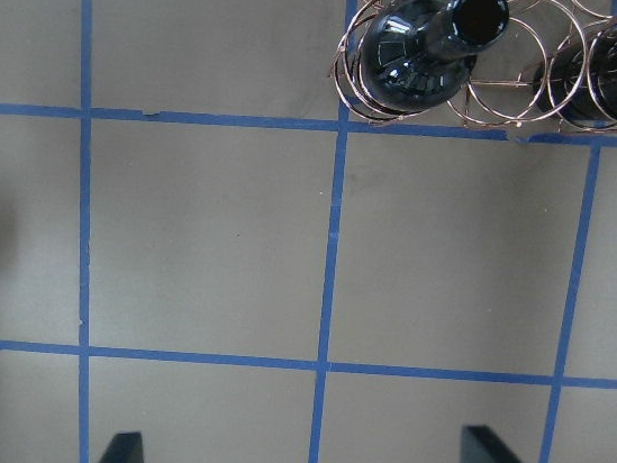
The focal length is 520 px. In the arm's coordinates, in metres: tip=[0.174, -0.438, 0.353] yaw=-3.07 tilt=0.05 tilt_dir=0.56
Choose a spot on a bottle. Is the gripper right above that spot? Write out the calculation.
Bottle: at (420, 46)
Going straight down, the gripper lands at: (288, 265)
Error right in the image ≈ 0.072 m
Error up in the image ≈ 0.153 m
Image right, in the arm's axes = (cos(yaw), sin(yaw)) = (cos(-3.07), sin(-3.07)) = (-0.997, -0.072)
Image up, in the arm's axes = (-sin(yaw), cos(yaw)) = (0.072, -0.997)
Move = error right · image right + error up · image up = 0.072 · (-0.997, -0.072) + 0.153 · (0.072, -0.997) = (-0.061, -0.158) m
New position = tip + move = (0.174, -0.438) + (-0.061, -0.158) = (0.113, -0.596) m
Length of the move = √((-0.061)² + (-0.158)²) = 0.169 m
Lined up (within 0.02 m)? 0.169 ≥ 0.02, so no
